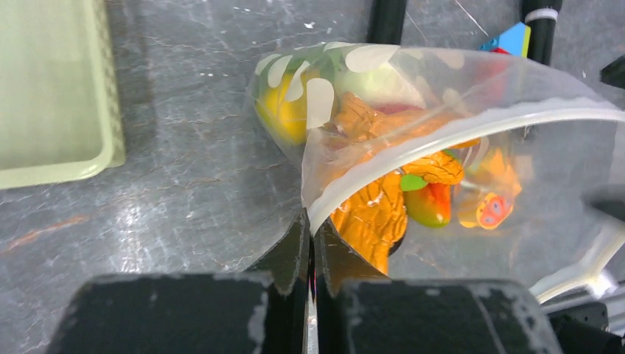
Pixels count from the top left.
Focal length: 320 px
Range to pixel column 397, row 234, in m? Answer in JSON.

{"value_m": 0.194}

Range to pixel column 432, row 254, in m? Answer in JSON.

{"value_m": 0.375}

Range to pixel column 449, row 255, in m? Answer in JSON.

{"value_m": 0.383}

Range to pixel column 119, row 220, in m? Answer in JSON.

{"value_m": 0.267}

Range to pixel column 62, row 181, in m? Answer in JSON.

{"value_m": 0.187}

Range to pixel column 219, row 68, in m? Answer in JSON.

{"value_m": 0.301}

